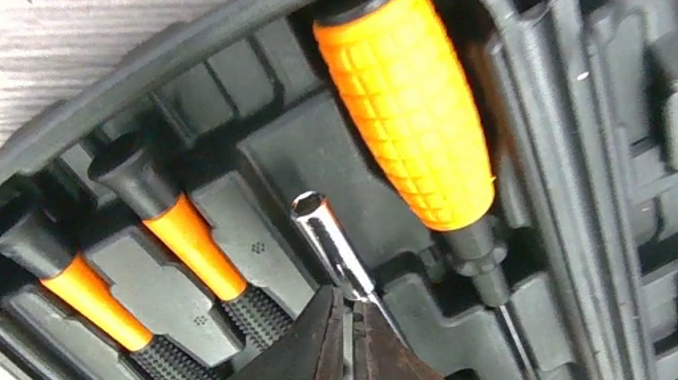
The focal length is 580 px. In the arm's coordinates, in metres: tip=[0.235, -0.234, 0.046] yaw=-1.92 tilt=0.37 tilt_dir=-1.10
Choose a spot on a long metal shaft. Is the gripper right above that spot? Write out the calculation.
Long metal shaft: at (326, 231)
Spot straight below the gripper: (333, 282)
Offset right in the picture: about -0.002 m
Offset up in the picture: about 0.017 m
Picture right, in the arm's axes = (cos(yaw), sin(yaw)) = (cos(-1.92), sin(-1.92)) = (-0.342, -0.940)
Picture up, in the arm's axes = (-sin(yaw), cos(yaw)) = (0.940, -0.342)
Move = offset right * picture right + offset up * picture up = -0.002 * (-0.342, -0.940) + 0.017 * (0.940, -0.342) = (0.017, -0.004) m
New position = tip + move = (0.235, -0.234) + (0.017, -0.004) = (0.252, -0.238) m
Distance to move = sqrt(0.017^2 + (-0.004)^2) = 0.017 m
Lined up (within 0.02 m)? 0.017 < 0.02, so yes
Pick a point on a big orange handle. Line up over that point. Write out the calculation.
Big orange handle: at (403, 105)
Spot straight below the gripper: (333, 282)
Offset right in the picture: about 0.015 m
Offset up in the picture: about 0.053 m
Picture right, in the arm's axes = (cos(yaw), sin(yaw)) = (cos(-1.92), sin(-1.92)) = (-0.342, -0.940)
Picture up, in the arm's axes = (-sin(yaw), cos(yaw)) = (0.940, -0.342)
Move = offset right * picture right + offset up * picture up = 0.015 * (-0.342, -0.940) + 0.053 * (0.940, -0.342) = (0.045, -0.032) m
New position = tip + move = (0.235, -0.234) + (0.045, -0.032) = (0.280, -0.266) m
Distance to move = sqrt(0.045^2 + (-0.032)^2) = 0.055 m
Lined up to begin with (within 0.02 m)? 0.055 >= 0.02, so no
